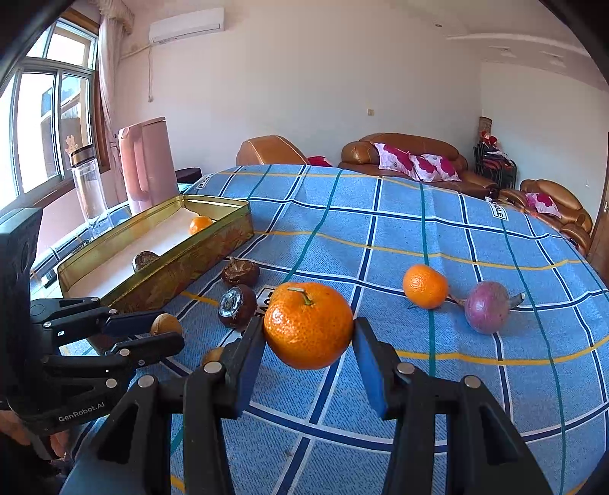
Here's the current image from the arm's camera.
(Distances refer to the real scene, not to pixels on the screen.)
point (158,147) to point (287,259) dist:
40 cm
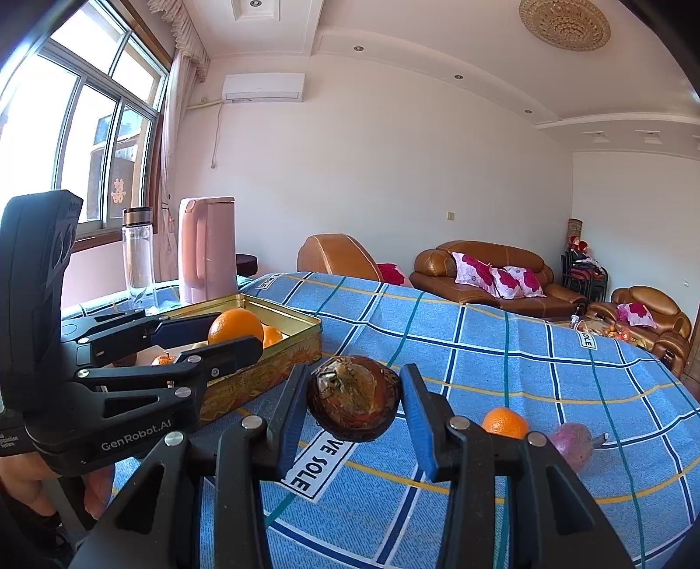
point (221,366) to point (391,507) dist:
15 cm
